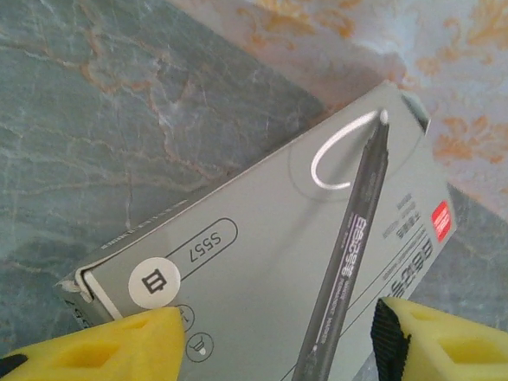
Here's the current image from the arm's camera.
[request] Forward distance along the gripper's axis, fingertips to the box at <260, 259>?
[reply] 1.8 centimeters
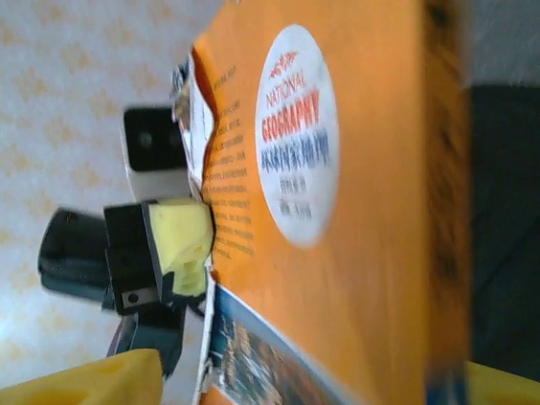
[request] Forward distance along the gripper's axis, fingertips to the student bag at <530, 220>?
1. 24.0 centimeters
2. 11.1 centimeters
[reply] 1.
